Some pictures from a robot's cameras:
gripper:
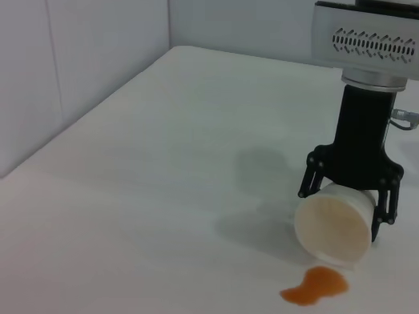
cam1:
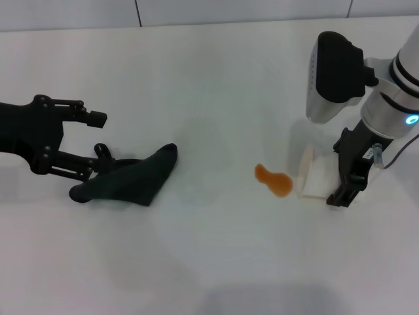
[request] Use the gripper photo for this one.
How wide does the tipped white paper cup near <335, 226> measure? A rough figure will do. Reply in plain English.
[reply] roughly 7 cm
